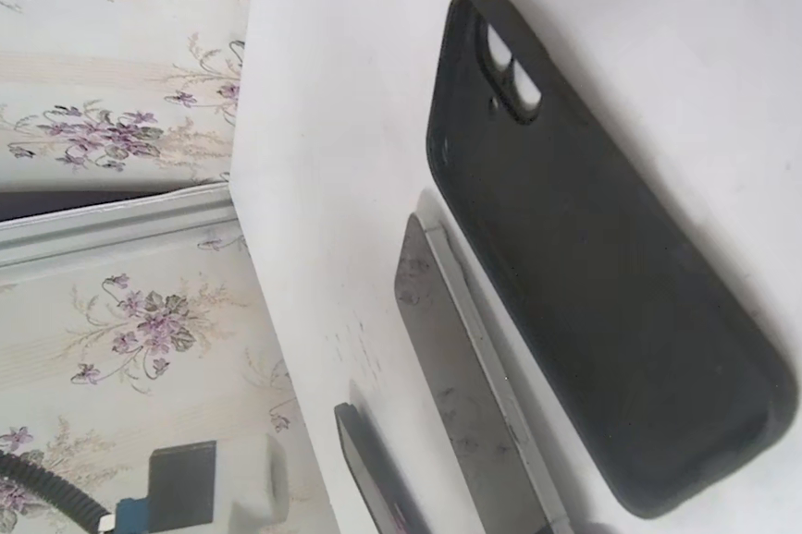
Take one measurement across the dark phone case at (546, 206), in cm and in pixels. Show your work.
Actual size ≈ 15.5 cm
Edge pixels: (440, 53), (730, 471)
Size in pixels = √((730 − 440)² + (471 − 53)²) = 509 px
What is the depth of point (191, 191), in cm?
68.7
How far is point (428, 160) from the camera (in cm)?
24.2
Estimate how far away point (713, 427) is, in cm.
15.7
